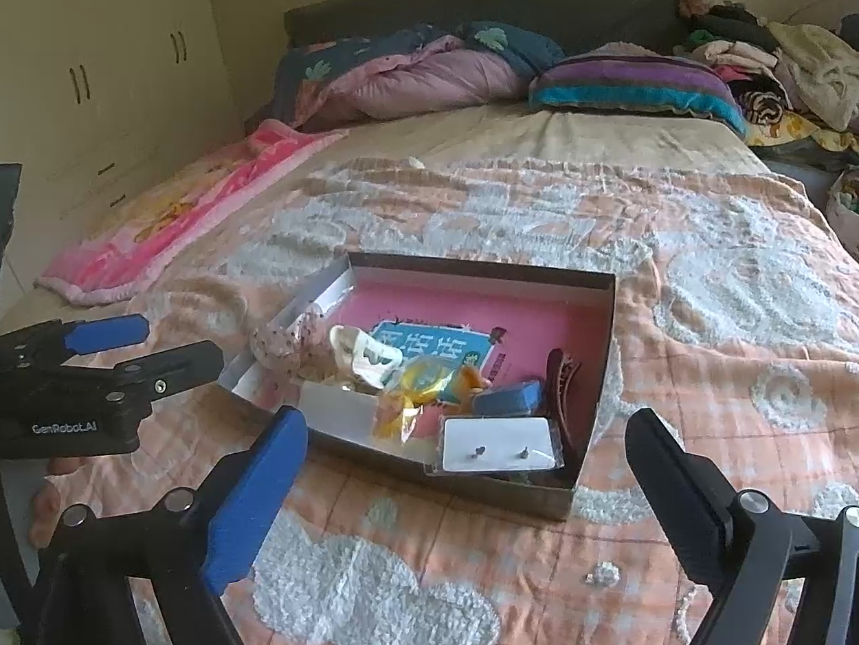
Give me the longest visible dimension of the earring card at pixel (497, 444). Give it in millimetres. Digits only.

70

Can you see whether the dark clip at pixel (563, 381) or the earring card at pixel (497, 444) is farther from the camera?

dark clip

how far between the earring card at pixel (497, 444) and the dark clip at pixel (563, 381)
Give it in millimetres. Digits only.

82

